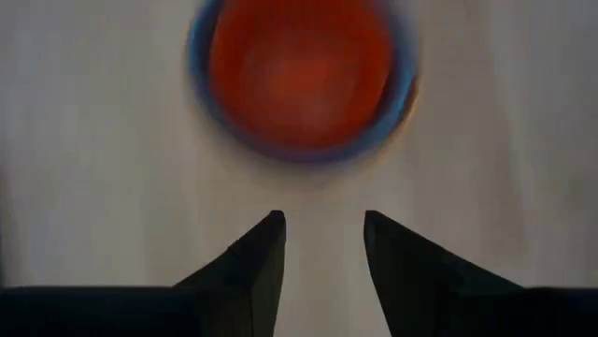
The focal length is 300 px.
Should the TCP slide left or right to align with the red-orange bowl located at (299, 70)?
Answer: The red-orange bowl located at (299, 70) lies to the gripper's left.
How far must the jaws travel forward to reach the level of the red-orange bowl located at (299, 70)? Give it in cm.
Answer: The approach depth from the fingertips to the red-orange bowl located at (299, 70) is about 17 cm.
